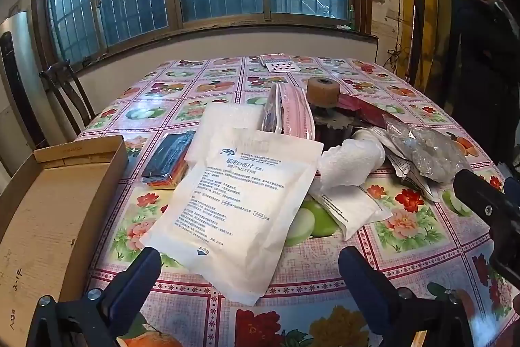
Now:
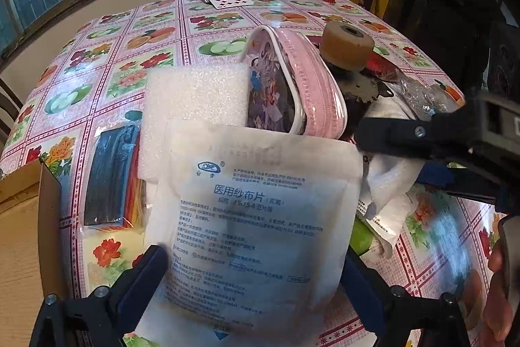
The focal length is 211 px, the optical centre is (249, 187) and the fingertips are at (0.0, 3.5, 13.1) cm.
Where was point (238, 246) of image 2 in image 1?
[231, 191]
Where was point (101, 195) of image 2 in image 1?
[159, 163]
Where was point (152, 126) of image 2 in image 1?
[202, 133]
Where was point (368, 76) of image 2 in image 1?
[346, 115]
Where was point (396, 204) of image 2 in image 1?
[363, 205]
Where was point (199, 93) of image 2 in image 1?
[233, 119]
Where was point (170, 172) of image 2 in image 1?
[206, 153]
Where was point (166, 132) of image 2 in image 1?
[209, 135]
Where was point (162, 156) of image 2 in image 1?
[203, 149]
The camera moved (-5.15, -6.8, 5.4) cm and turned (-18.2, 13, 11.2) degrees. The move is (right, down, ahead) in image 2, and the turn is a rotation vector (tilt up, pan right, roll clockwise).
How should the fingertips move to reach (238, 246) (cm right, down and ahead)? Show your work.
Match in image 1: (231, 191)
Lens distortion: small
Without the rotation = (231, 191) rotated by (18.2, -13, -11.2) degrees = (173, 130)
Parallax in y = 130 - 246 = -116 px
Pixels from centre = 130 - 187 = -57 px
Depth = (focal length * move down - pixels from centre * move ahead) / parallax = (211 * (-6.8) - (-57) * 5.4) / (-116) = (-1434.8 - (-307.8)) / (-116) = -1127 / (-116) = 9.7 cm
Right of the camera = (x - centre x) * depth / focal length = (238 - 249) * 9.7 / 211 = -0.5 cm
Down from the camera = (y - centre y) * depth / focal length = (246 - 187) * 9.7 / 211 = 2.7 cm
Offset = (right, down, depth) - fingertips = (-0.5, 2.7, 9.7) - (0.0, 3.5, 13.1) = (-0.5, -0.8, -3.4) cm
If I closed now, would that point be between the fingertips? maybe
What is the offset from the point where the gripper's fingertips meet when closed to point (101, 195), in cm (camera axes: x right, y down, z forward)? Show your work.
Match in image 1: (159, 163)
Lens distortion: significant, but it mostly cancels in the depth
Without the rotation = (159, 163) rotated by (18.2, -13, -11.2) degrees = (72, 110)
Parallax in y = 110 - 195 = -85 px
Pixels from centre = 110 - 187 = -77 px
Depth = (focal length * move down - pixels from centre * move ahead) / parallax = (211 * (-6.8) - (-77) * 5.4) / (-85) = (-1434.8 - (-415.8)) / (-85) = -1019 / (-85) = 12.0 cm
Right of the camera: about -10.3 cm
Down from the camera: about 0.5 cm
Offset = (right, down, depth) - fingertips = (-10.3, 0.5, 12.0) - (0.0, 3.5, 13.1) = (-10.3, -3.0, -1.1) cm
If I closed now, would that point be between the fingertips? no
